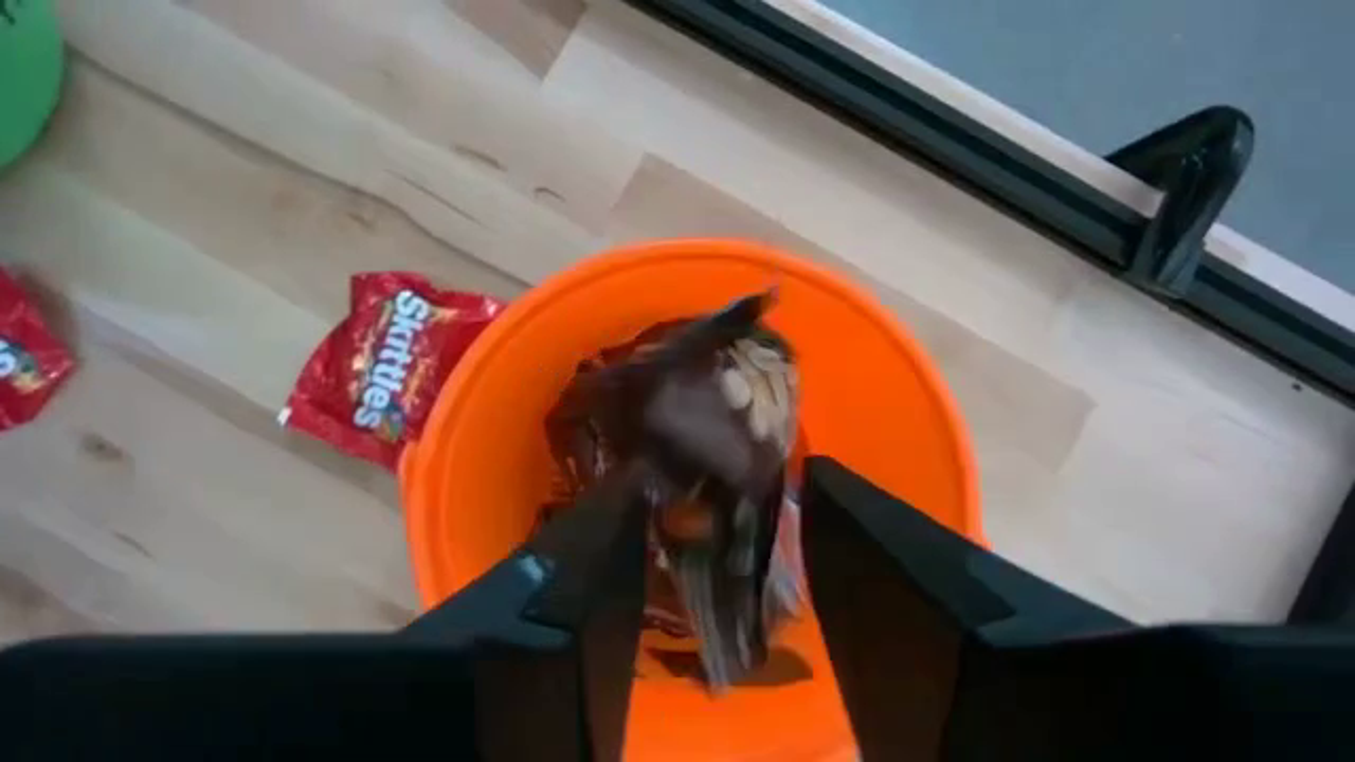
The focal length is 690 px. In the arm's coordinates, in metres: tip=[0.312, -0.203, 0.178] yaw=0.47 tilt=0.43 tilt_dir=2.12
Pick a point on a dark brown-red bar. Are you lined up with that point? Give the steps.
Dark brown-red bar: at (718, 432)
Where the gripper would land: (739, 490)
Error right in the picture ≈ -0.004 m
Error up in the picture ≈ 0.011 m
Picture right, in the arm's axes = (cos(yaw), sin(yaw)) = (cos(0.47), sin(0.47)) = (0.892, 0.453)
Picture up, in the arm's axes = (-sin(yaw), cos(yaw)) = (-0.453, 0.892)
Move = error right · picture right + error up · picture up = -0.004 · (0.892, 0.453) + 0.011 · (-0.453, 0.892) = (-0.009, 0.008) m
Target = tip + move = (0.312, -0.203) + (-0.009, 0.008) = (0.303, -0.195) m
Length of the move = √((-0.009)² + 0.008²) = 0.012 m
Lined up (within 0.02 m)? 0.012 < 0.02, so yes
